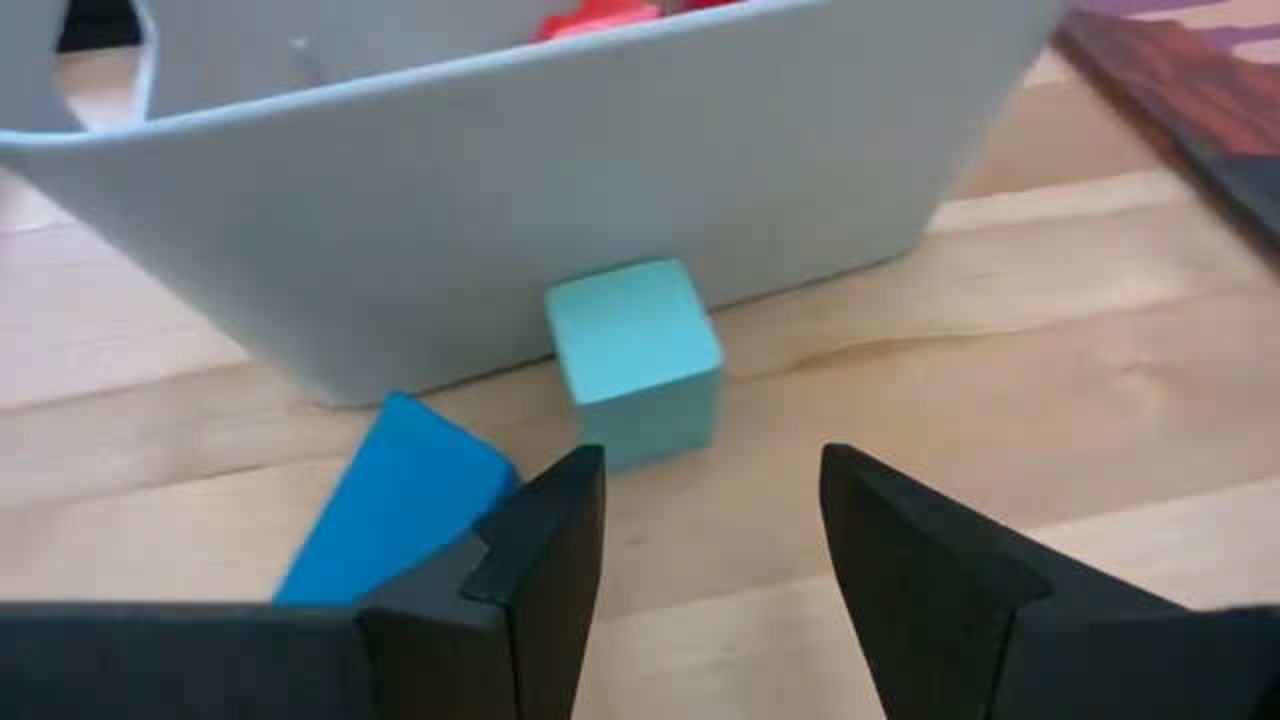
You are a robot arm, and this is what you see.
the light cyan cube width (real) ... 3 centimetres
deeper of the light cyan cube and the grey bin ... the light cyan cube
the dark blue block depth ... 13 centimetres
